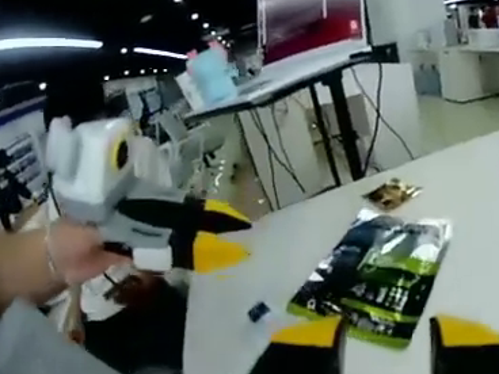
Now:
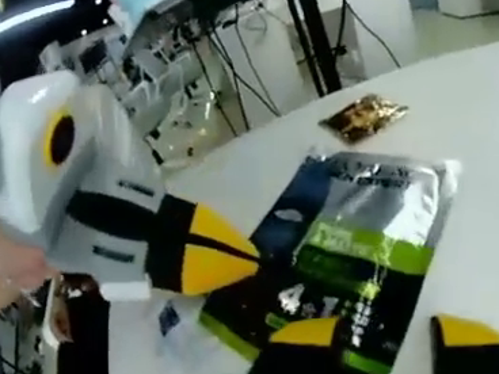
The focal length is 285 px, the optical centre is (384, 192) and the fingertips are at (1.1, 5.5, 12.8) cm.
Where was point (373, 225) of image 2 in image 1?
[405, 254]
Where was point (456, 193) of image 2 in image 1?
[452, 237]
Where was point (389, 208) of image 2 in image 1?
[414, 245]
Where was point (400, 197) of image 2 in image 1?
[420, 240]
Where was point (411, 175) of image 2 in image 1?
[426, 227]
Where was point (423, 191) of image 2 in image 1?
[434, 236]
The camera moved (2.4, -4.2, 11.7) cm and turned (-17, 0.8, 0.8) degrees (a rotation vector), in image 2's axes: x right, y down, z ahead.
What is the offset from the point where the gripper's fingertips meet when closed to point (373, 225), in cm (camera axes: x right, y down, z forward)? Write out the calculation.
In image 1: (405, 254)
Lens distortion: small
With the camera's turn undone = (405, 254) rotated by (17, -0.8, -0.8) degrees = (401, 168)
Disparity in y = 168 − 225 = -57 px
Pixels from centre = 168 − 192 = -24 px
Depth = (focal length × move down − pixels from centre × move ahead) / disparity = (285 × (-4.2) − (-24) × 11.7) / (-57) = (-1197 − (-280.8)) / (-57) = -916.2 / (-57) = 16.1 cm
Right of the camera = (x − centre x) × depth / focal length = (373 − 384) × 16.1 / 285 = -0.6 cm
Down from the camera = (y − centre y) × depth / focal length = (225 − 192) × 16.1 / 285 = 1.9 cm
From the fingertips = (right, down, depth) − fingertips = (-0.6, 1.9, 16.1) − (1.1, 5.5, 12.8) = (-1.7, -3.6, 3.3) cm
Between the fingers? no
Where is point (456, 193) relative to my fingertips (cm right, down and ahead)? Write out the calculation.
In image 1: (452, 237)
Lens distortion: small
With the camera's turn undone = (452, 237) rotated by (17, -0.8, -0.8) degrees = (448, 151)
Disparity in y = 151 − 193 = -42 px
Pixels from centre = 151 − 192 = -41 px
Depth = (focal length × move down − pixels from centre × move ahead) / disparity = (285 × (-4.2) − (-41) × 11.7) / (-42) = (-1197 − (-479.7)) / (-42) = -717.3 / (-42) = 17.1 cm
Right of the camera = (x − centre x) × depth / focal length = (456 − 384) × 17.1 / 285 = 4.3 cm
Down from the camera = (y − centre y) × depth / focal length = (193 − 192) × 17.1 / 285 = 0.1 cm
From the fingertips = (right, down, depth) − fingertips = (4.3, 0.1, 17.1) − (1.1, 5.5, 12.8) = (3.2, -5.4, 4.3) cm
Between the fingers? no
